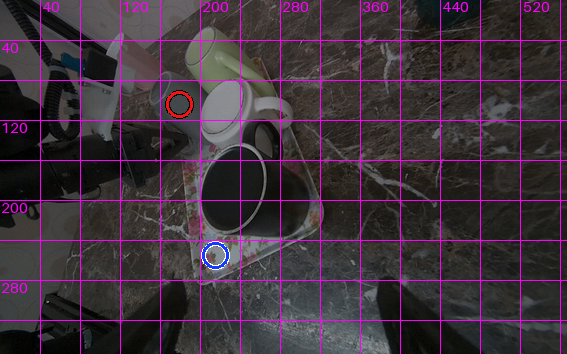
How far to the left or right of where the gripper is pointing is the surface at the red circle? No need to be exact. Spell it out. fifteen centimetres left
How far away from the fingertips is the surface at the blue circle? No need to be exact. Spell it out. twenty-three centimetres
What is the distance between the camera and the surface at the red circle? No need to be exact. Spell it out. twenty-nine centimetres
